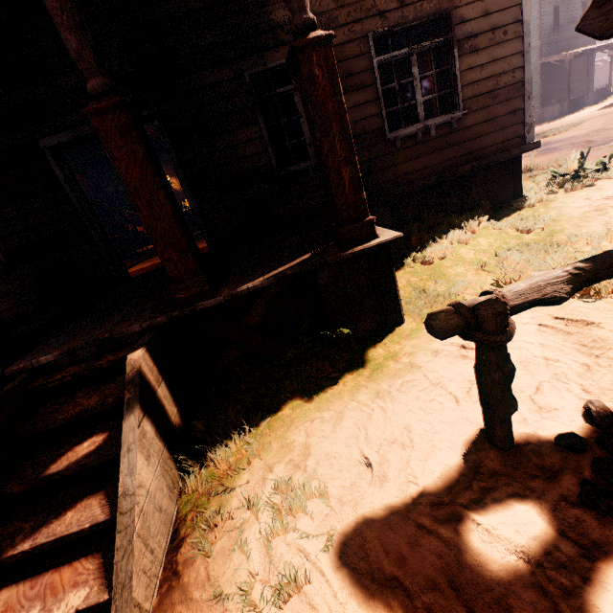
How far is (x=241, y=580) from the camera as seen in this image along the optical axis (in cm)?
154

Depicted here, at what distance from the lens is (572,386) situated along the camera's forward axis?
199 centimetres

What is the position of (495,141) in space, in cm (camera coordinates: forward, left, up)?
(560, -345, 302)

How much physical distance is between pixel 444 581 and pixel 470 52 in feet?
22.5

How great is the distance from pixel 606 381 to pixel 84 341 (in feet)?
13.0

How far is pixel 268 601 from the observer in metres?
1.40

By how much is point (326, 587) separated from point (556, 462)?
1.32m

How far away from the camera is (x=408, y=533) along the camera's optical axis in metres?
1.52

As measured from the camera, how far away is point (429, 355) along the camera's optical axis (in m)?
2.70

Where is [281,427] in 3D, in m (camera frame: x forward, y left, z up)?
(2.44, 0.20, -0.97)

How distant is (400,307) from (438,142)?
3925 millimetres

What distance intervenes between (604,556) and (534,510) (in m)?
0.25

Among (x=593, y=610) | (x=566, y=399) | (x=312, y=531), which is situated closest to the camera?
(x=593, y=610)

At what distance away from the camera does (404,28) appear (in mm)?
4816

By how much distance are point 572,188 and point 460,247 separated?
367cm

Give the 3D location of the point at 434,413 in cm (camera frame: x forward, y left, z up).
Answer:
(213, -89, -74)

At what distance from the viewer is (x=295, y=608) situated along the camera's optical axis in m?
1.40

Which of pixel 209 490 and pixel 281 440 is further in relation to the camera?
pixel 281 440

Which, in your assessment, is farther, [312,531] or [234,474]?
[234,474]

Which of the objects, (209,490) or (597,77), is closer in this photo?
(209,490)

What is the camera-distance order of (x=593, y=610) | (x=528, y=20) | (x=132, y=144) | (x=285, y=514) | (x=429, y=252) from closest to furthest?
(x=593, y=610) < (x=285, y=514) < (x=132, y=144) < (x=429, y=252) < (x=528, y=20)

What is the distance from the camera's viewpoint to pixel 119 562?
157 centimetres

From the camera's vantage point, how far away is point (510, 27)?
198 inches
